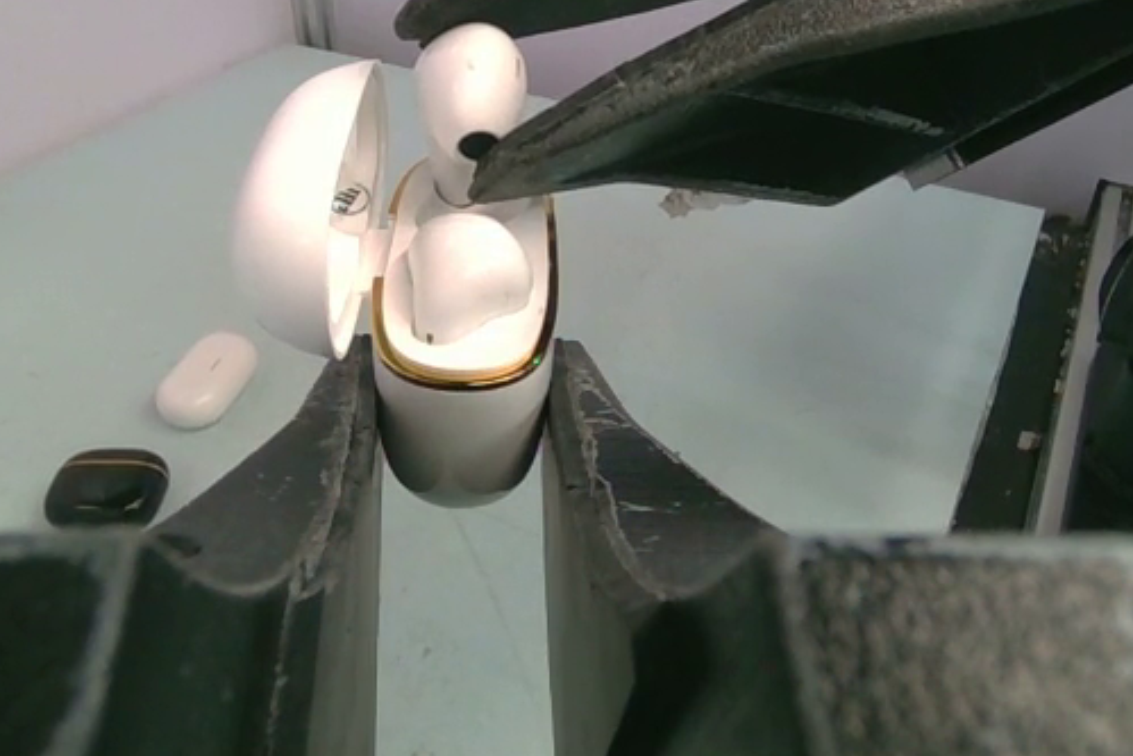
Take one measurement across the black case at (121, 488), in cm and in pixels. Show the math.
Physical span ≈ 5.4 cm
Edges: (48, 488), (166, 488)
Apparent span = 166 − 48 = 118 px
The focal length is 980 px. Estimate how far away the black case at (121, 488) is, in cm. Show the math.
Depth = focal length × physical span ÷ apparent span = 980 × 5.4 ÷ 118 = 44.8 cm
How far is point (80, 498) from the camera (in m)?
0.446
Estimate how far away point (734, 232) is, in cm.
66.0
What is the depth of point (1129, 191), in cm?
68.3
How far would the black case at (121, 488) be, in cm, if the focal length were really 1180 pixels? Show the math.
Depth = focal length × physical span ÷ apparent span = 1180 × 5.4 ÷ 118 = 54.0 cm
